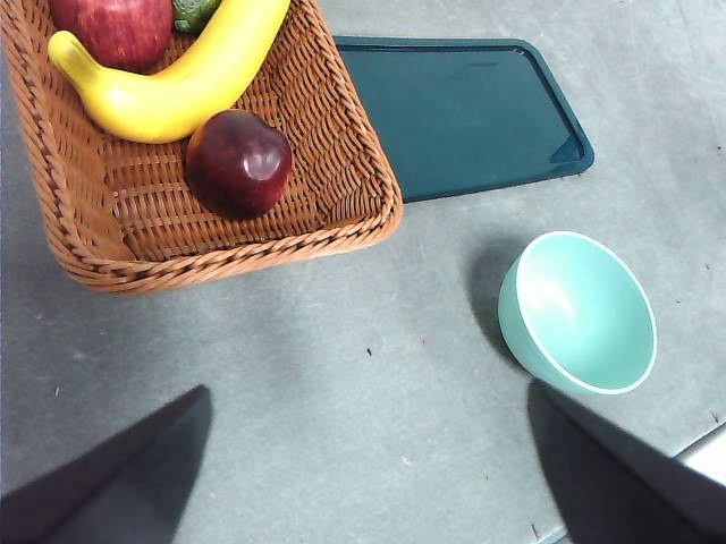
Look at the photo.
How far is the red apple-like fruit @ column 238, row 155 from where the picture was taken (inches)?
11.5 in.
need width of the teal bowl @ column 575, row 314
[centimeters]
12.0 cm.
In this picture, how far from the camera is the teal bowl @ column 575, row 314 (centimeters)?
43.3 cm.
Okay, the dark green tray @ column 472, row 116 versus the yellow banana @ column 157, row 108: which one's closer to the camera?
The yellow banana.
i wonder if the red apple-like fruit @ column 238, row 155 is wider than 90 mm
No.
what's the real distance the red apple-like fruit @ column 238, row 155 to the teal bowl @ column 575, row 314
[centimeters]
30.1 cm.
